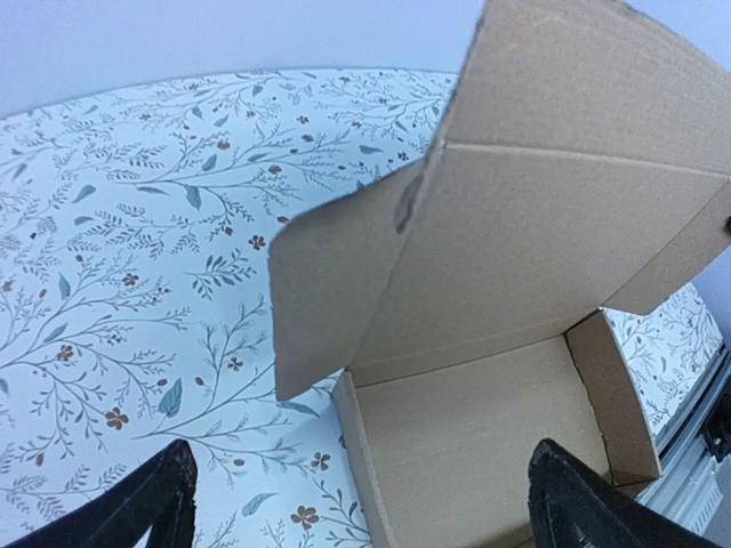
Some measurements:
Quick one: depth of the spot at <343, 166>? Close to 46.0 cm.
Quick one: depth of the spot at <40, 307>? Close to 27.2 cm.
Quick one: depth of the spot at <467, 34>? Close to 62.8 cm.
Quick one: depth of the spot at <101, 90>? Close to 44.1 cm.
